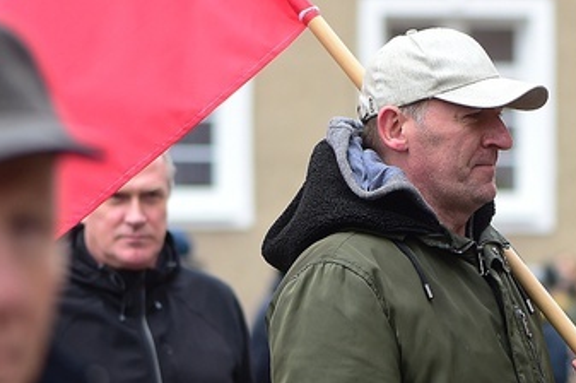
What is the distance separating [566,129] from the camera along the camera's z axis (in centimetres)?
2660

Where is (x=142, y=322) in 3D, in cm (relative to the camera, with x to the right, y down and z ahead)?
(-41, 37, 920)

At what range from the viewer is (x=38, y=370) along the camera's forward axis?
3.12 metres

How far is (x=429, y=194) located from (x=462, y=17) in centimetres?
2002

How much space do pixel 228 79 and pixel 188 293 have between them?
2.09 meters

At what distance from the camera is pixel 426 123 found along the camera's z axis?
6.82 m

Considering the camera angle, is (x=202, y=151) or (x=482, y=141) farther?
(x=202, y=151)

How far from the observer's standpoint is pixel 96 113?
24.6 feet

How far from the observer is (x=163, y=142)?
747 cm

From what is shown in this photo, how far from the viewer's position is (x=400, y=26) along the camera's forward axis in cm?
2719

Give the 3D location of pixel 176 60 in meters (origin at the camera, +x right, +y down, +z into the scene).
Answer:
(-0.26, -0.30, 7.67)

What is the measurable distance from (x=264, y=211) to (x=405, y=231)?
19.7 m

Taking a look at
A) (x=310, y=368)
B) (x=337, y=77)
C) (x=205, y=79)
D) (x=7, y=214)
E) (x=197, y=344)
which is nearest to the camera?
(x=7, y=214)

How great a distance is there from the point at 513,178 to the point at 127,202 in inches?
712

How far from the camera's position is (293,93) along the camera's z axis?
2599 cm

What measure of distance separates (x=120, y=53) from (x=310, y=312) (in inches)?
59.9

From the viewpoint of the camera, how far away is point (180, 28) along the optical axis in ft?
25.4

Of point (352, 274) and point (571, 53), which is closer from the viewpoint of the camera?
point (352, 274)

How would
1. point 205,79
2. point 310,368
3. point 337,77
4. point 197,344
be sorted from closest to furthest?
point 310,368 → point 205,79 → point 197,344 → point 337,77

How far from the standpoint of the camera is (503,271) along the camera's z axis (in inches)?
272

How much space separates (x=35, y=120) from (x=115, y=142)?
4.63 meters

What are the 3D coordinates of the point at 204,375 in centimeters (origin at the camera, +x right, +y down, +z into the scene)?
(-24, 52, 935)
